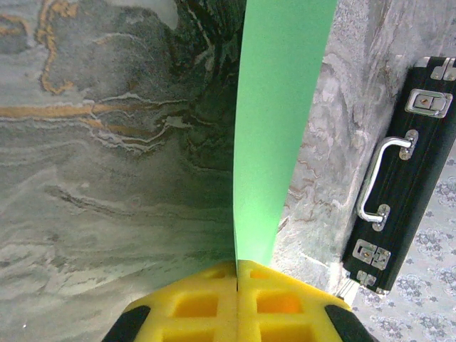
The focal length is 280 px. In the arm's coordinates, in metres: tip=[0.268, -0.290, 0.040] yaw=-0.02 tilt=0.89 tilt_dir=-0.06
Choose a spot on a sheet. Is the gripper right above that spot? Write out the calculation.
Sheet: pixel (278, 128)
Spot straight below the gripper: (181, 242)
Gap right in the image ≈ 0.046 m
Gap up in the image ≈ 0.036 m
Image right, in the arm's axes = (cos(yaw), sin(yaw)) = (cos(-0.02), sin(-0.02)) = (1.000, -0.020)
Image up, in the arm's axes = (-sin(yaw), cos(yaw)) = (0.020, 1.000)
Move = gap right × image right + gap up × image up = 0.046 × (1.000, -0.020) + 0.036 × (0.020, 1.000) = (0.047, 0.035) m
Target = tip + move = (0.268, -0.290) + (0.047, 0.035) = (0.315, -0.255) m
Length of the move = √(0.047² + 0.035²) = 0.059 m
Lined up (within 0.02 m)? 0.059 ≥ 0.02, so no
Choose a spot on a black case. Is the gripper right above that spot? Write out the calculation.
Black case: pixel (406, 178)
Spot straight below the gripper: (181, 242)
Gap right in the image ≈ 0.303 m
Gap up in the image ≈ -0.086 m, ignoring height (the point only appears above the landing spot because of the viewpoint)
Image right, in the arm's axes = (cos(yaw), sin(yaw)) = (cos(-0.02), sin(-0.02)) = (1.000, -0.020)
Image up, in the arm's axes = (-sin(yaw), cos(yaw)) = (0.020, 1.000)
Move = gap right × image right + gap up × image up = 0.303 × (1.000, -0.020) + (-0.086) × (0.020, 1.000) = (0.301, -0.092) m
Target = tip + move = (0.268, -0.290) + (0.301, -0.092) = (0.569, -0.382) m
Length of the move = √(0.301² + (-0.092)²) = 0.315 m
Lined up (within 0.02 m)? 0.315 ≥ 0.02, so no
